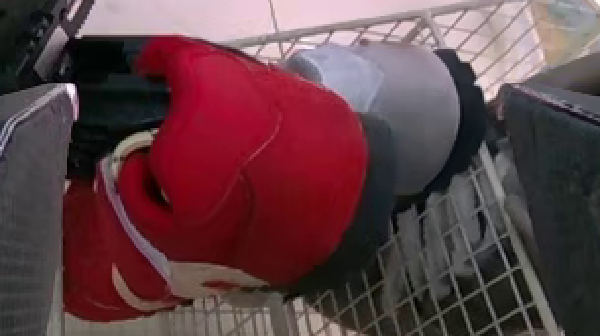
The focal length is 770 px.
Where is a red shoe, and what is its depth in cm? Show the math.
Location: (260, 187)
Edges: (97, 179), (394, 179)
Apparent span = 394 - 97 = 297 px
True span ≈ 7.8 cm
Distance = focal length · true span / apparent span = 770 · 7.8 / 297 = 20.2 cm
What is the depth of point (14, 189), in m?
0.078
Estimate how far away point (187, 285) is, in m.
0.198
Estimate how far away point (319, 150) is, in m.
0.191
